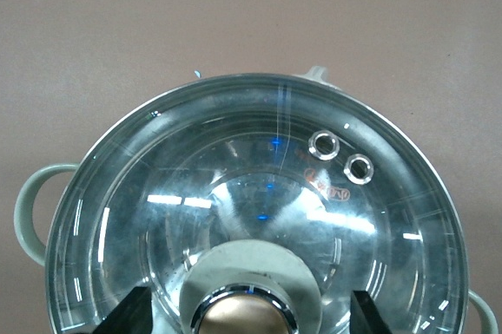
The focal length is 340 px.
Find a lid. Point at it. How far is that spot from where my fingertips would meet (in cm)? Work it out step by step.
Where the fingertips would meet: at (251, 307), depth ~ 16.4 cm
Lid: at (273, 159), depth ~ 20.4 cm
Forward = object depth - fingertip depth = 20.4 - 16.4 = 4.0 cm
Right of the fingertips ~ 1.1 cm
Down from the fingertips ~ -7.5 cm
Distance = sqrt(forward**2 + right**2 + down**2) = sqrt(4.0**2 + 1.1**2 + (-7.5)**2) = 8.6 cm
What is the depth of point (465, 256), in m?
0.18
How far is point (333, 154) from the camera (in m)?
0.19
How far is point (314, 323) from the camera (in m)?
0.15
